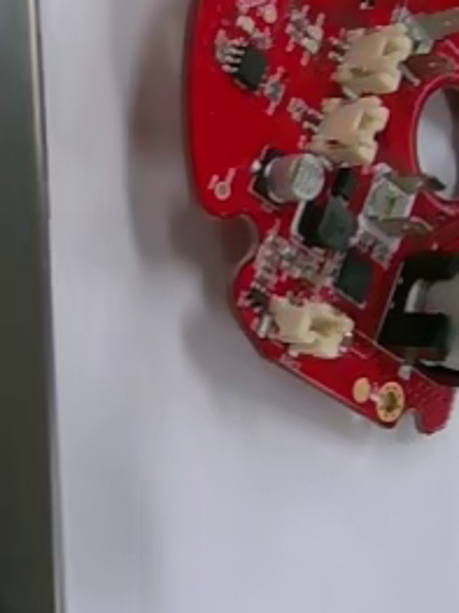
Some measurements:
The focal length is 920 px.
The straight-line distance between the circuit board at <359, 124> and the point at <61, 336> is 0.050 metres.
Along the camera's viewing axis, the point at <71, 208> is 0.127 metres out.
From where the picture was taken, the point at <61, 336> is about 0.125 metres away.
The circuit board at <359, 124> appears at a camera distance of 0.130 metres.
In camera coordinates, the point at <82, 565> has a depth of 0.126 metres.
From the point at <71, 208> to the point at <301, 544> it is 0.064 metres.
